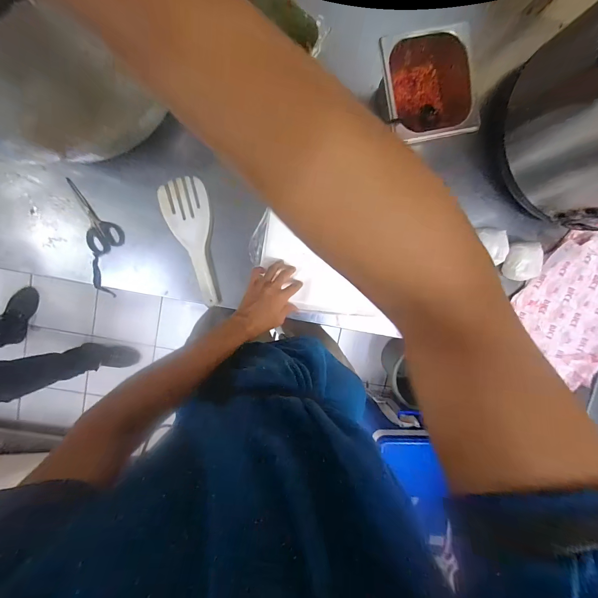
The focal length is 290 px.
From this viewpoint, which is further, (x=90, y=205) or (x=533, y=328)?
(x=533, y=328)

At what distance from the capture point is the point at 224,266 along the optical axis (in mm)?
618

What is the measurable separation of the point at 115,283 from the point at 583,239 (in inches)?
39.77

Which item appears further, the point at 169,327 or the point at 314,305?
the point at 169,327

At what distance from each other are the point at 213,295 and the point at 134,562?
0.432 m

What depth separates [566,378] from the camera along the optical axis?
70.6 cm

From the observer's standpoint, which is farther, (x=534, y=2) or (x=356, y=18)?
(x=534, y=2)

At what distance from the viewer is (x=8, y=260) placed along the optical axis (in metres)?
0.588

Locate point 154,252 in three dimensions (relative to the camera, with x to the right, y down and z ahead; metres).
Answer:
(-0.304, -0.097, 0.613)

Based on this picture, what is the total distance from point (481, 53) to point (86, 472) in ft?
3.706

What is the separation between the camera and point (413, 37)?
513 millimetres

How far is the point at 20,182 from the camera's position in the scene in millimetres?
572

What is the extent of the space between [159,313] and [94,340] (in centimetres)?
34.7

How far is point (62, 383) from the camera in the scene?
4.227 feet

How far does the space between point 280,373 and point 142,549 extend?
0.255 metres

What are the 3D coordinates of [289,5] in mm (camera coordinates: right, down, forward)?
(-16, -492, 490)

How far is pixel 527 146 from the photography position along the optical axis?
1.875 feet

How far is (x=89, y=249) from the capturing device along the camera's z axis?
60.4cm

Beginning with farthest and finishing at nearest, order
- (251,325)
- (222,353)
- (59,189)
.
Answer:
(59,189), (251,325), (222,353)

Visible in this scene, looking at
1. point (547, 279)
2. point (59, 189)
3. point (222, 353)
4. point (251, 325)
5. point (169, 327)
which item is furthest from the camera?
point (169, 327)

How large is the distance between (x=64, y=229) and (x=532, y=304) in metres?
1.022

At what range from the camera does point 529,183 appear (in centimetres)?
59.0

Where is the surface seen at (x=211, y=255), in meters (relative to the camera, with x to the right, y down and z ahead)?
(-0.184, -0.091, 0.613)
